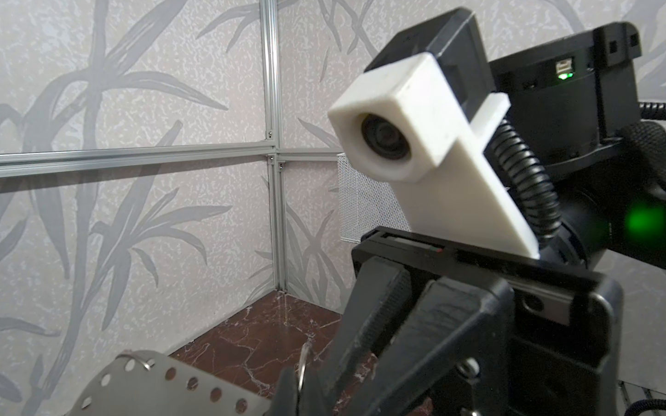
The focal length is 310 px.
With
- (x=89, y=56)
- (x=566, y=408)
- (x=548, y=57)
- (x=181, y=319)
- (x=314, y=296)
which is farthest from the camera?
(x=314, y=296)

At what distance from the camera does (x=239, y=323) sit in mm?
718

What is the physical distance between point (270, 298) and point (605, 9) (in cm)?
83.7

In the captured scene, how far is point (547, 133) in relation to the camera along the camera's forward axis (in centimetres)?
15.9

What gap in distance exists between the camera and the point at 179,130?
0.633 m

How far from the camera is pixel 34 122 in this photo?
42.5 cm

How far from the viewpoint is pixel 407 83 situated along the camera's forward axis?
0.294 ft

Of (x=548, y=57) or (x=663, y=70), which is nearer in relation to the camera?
(x=548, y=57)

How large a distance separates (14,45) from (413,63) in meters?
0.600

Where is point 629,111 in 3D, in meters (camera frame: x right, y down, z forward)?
(0.145, -0.045, 0.170)

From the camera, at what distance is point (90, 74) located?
0.483m

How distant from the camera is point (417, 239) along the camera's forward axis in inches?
6.00

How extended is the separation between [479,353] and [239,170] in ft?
2.457

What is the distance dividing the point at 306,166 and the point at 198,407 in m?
0.750

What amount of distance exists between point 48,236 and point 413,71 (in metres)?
0.608

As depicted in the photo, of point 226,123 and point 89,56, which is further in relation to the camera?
point 226,123

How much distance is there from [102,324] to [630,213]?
707 millimetres

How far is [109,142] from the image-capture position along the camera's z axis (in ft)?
1.701

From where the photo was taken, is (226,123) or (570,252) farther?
(226,123)

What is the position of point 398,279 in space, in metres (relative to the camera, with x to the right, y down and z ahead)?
(0.026, 0.028, 0.132)

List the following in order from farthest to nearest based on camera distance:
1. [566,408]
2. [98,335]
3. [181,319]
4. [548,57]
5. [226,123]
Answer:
[226,123], [181,319], [98,335], [548,57], [566,408]

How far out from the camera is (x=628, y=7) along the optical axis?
50.4 centimetres

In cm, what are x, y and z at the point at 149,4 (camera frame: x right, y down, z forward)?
(-35.1, -36.3, 55.5)
